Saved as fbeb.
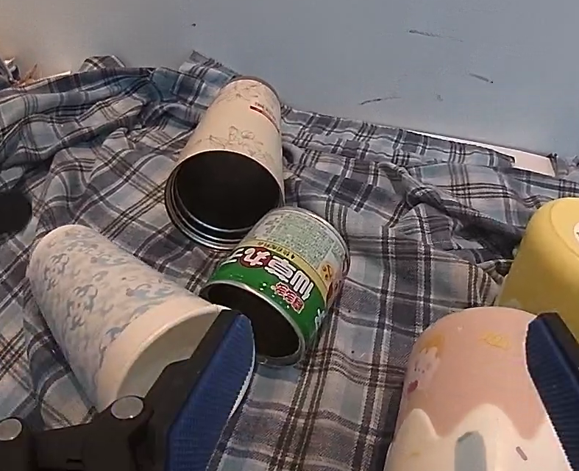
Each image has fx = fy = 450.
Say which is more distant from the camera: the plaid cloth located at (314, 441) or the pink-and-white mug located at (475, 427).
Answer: The plaid cloth
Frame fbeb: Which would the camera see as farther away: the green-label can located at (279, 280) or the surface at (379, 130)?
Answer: The surface at (379, 130)
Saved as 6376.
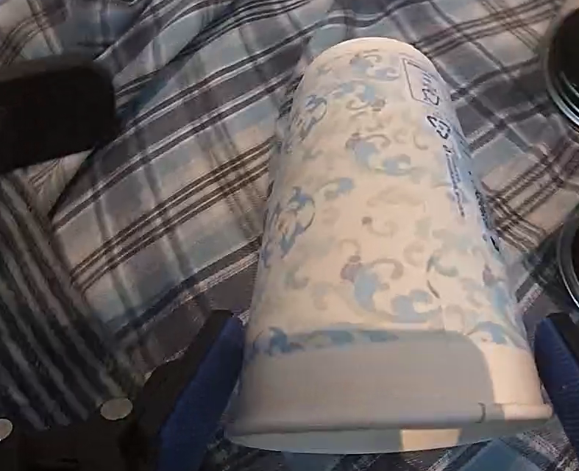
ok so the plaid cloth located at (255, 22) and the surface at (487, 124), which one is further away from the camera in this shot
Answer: The plaid cloth located at (255, 22)
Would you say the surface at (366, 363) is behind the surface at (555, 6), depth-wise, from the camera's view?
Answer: No
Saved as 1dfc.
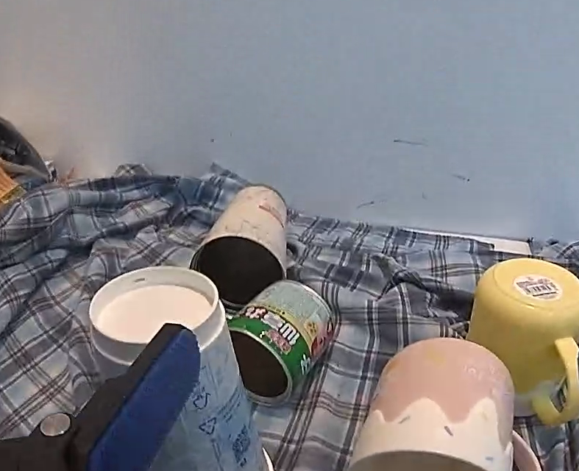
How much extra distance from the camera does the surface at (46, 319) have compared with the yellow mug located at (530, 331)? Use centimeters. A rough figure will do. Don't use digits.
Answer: Fourteen centimetres
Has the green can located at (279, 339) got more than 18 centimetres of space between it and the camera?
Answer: Yes
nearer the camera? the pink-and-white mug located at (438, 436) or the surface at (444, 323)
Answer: The pink-and-white mug located at (438, 436)
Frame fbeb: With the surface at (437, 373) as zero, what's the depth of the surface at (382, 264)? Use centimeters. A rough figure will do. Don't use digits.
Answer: Fourteen centimetres
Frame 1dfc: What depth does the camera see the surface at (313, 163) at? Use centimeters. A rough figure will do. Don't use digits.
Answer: Fifty-seven centimetres
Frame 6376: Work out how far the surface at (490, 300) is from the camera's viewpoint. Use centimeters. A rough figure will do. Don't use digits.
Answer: Nine centimetres
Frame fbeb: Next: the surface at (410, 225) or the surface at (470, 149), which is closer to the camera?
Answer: The surface at (410, 225)
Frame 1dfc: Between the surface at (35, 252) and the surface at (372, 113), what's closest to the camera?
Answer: The surface at (35, 252)
